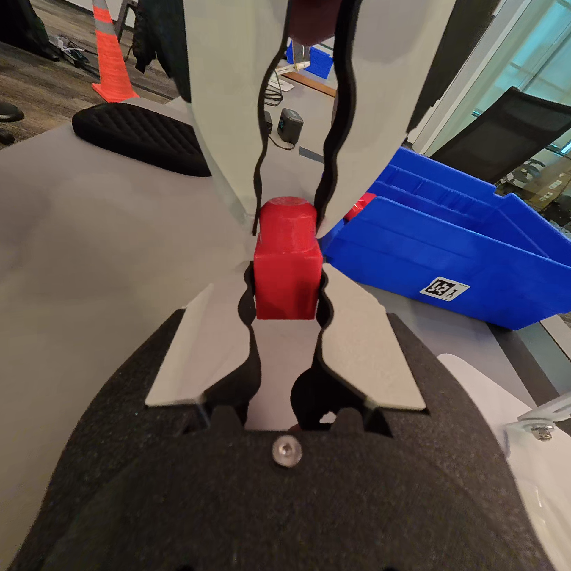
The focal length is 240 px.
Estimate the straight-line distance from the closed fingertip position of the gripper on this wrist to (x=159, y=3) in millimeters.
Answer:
107

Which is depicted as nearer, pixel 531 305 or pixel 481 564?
pixel 481 564

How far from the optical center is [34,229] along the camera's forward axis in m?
0.197

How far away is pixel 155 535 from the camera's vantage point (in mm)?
39

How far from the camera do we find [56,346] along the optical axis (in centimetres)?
14.9

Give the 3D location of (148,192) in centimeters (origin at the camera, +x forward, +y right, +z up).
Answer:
(27.1, -15.5, 10.5)

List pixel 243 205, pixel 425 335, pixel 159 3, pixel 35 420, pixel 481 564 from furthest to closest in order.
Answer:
1. pixel 425 335
2. pixel 35 420
3. pixel 243 205
4. pixel 159 3
5. pixel 481 564

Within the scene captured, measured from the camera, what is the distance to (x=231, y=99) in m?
0.075

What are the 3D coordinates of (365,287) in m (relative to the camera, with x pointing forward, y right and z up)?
(0.280, 0.093, -0.002)

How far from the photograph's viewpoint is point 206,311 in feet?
0.298

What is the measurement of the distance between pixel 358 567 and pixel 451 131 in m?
5.715

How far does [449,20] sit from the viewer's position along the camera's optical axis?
6.7cm

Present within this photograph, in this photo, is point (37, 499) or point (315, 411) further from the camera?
point (315, 411)

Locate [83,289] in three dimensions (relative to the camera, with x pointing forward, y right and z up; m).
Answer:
(0.178, -0.150, -0.003)

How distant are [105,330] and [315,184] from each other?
0.384 metres

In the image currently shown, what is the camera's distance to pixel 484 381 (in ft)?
0.773

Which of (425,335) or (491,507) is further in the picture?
(425,335)

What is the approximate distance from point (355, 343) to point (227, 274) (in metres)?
0.065

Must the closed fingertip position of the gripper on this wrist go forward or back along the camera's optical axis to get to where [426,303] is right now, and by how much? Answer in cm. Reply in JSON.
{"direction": "forward", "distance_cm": 15.2}

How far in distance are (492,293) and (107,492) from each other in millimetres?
340

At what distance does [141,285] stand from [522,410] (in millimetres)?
360

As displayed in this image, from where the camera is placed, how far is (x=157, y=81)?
103.93 inches

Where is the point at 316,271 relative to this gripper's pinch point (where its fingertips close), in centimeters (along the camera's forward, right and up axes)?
(-3.5, 1.3, -0.4)

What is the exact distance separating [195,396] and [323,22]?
0.472ft

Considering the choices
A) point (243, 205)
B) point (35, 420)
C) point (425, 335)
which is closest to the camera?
point (243, 205)

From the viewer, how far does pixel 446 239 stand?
0.701 ft

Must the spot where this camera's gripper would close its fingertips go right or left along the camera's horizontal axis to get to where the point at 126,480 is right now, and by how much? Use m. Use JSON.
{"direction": "left", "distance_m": 0.030}
